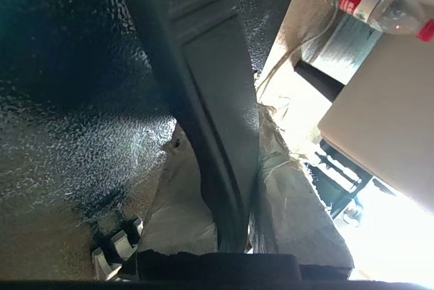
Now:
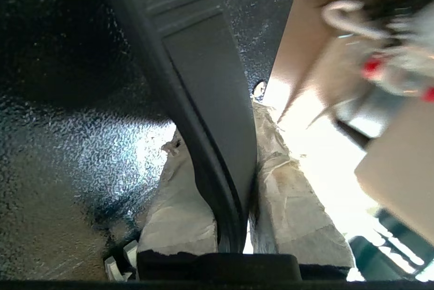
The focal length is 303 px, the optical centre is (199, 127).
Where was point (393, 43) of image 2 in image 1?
out of view
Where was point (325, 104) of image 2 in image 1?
[288, 47]
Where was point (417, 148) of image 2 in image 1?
[401, 97]
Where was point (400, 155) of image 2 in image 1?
[380, 106]
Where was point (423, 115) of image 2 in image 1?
[410, 57]
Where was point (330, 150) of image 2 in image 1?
[289, 96]
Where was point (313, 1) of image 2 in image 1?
out of view
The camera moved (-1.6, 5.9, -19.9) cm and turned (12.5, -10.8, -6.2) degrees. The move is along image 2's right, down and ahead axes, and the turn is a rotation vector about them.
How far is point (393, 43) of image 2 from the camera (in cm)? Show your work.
In image 1: out of view, so can't triangulate
Depth: about 53.4 cm
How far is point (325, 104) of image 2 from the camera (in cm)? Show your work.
In image 1: (288, 47)
Lens distortion: small
Corrected for the turn = (288, 47) rotated by (-12.5, 10.8, 6.2) degrees = (356, 125)
Disparity in x = 356 - 325 = 31 px
Pixels from centre = 356 - 199 = 157 px
Depth = (focal length * move right - pixels from centre * move ahead) / disparity = (303 * (-1.6) - 157 * (-19.9)) / 31 = (-484.8 - (-3124.3)) / 31 = 2639.5 / 31 = 85.1 cm
